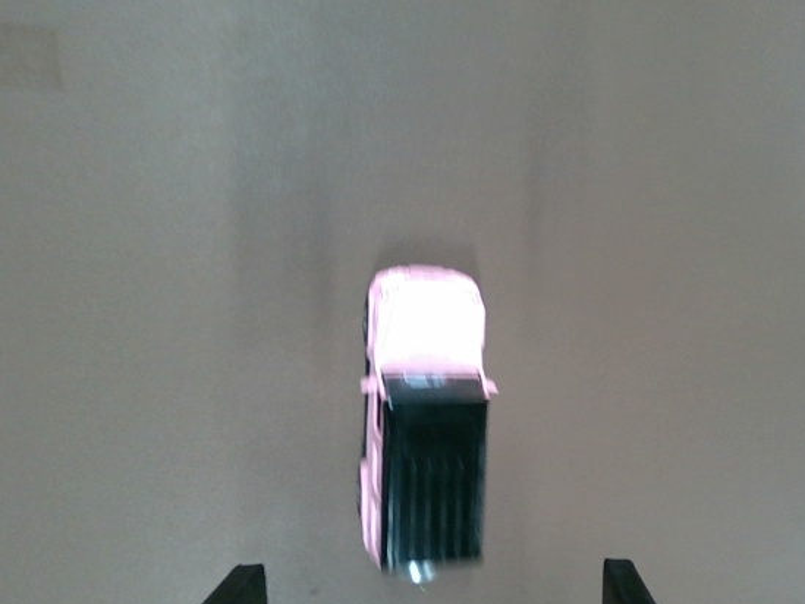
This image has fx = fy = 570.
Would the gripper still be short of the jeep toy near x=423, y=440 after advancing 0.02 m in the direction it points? Yes
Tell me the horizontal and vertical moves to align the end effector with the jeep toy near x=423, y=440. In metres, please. left: 0.008 and up: 0.029
